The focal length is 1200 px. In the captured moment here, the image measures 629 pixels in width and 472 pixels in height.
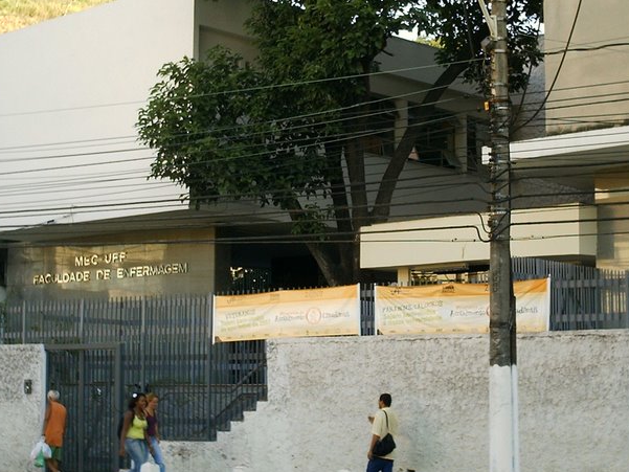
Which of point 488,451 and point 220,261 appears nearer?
point 488,451

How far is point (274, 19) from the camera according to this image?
2888cm

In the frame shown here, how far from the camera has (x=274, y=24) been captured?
94.3ft

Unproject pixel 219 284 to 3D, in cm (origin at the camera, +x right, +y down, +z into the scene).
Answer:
(-253, 128, 3215)

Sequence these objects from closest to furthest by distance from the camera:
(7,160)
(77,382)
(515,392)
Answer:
1. (515,392)
2. (77,382)
3. (7,160)

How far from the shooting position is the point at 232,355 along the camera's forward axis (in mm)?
20693

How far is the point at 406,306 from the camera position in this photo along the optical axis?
735 inches

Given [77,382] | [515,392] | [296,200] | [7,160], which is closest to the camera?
[515,392]

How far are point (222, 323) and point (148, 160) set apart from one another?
10470 mm

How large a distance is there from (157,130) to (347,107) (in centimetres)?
442

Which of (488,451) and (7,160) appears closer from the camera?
(488,451)

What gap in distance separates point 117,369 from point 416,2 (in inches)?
421

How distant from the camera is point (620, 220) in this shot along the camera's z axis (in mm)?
22898

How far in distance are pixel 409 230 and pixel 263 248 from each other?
10975 mm

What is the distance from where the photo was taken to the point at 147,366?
21.7m

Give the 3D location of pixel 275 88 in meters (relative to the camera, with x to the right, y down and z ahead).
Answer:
(-0.88, -3.36, 27.24)

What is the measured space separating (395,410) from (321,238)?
10.6 metres

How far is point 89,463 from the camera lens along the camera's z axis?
2244 centimetres

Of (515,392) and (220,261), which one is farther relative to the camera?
(220,261)

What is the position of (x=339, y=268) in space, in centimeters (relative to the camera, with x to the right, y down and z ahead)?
(64, 82, 3049)

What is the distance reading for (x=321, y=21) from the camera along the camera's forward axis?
2610cm

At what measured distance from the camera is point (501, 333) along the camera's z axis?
1529cm

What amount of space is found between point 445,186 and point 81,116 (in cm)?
1060
